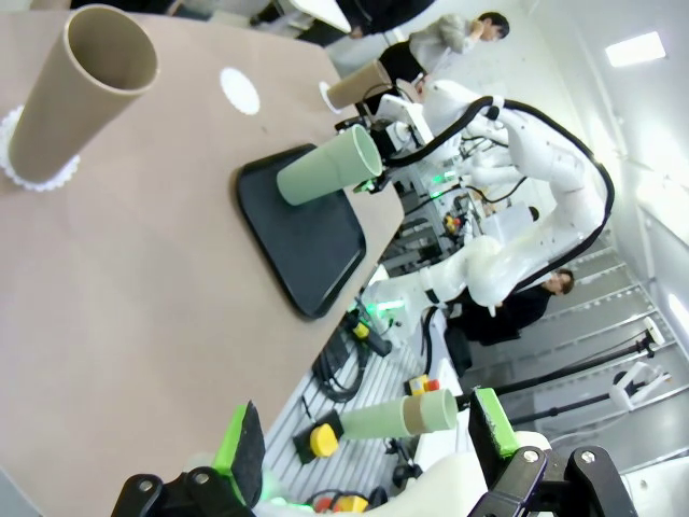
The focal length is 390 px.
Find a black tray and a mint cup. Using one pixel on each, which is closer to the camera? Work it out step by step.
Black tray: at (312, 241), depth ≈ 68.1 cm
Mint cup: at (348, 161), depth ≈ 56.8 cm
Comparison: 56.8 < 68.1
Answer: mint cup
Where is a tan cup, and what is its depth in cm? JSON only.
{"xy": [101, 64], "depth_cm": 25.5}
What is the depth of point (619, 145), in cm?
361.8
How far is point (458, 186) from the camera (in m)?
2.38
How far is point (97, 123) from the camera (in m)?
0.24
